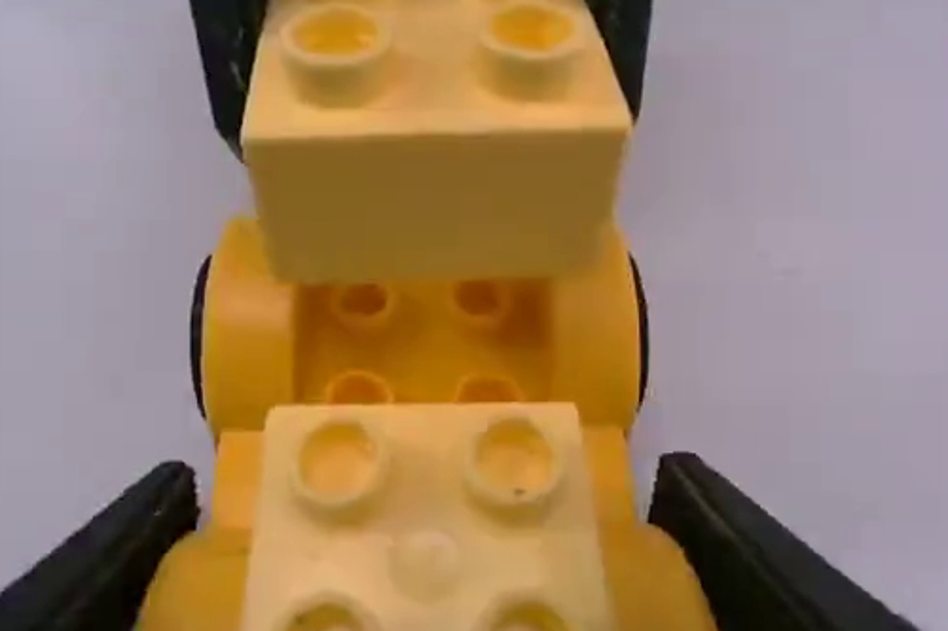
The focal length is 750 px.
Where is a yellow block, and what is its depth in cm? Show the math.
Pixel: (461, 342)
Edges: (202, 327), (637, 319)
Size in pixels = sqrt((637 - 202)**2 + (327 - 319)**2) = 435 px
Actual size ~ 5.3 cm
Distance = focal length * actual size / size in pixels = 750 * 5.3 / 435 = 9.1 cm
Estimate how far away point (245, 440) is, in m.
0.086
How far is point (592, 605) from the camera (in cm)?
6.0
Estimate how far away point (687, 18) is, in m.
0.194
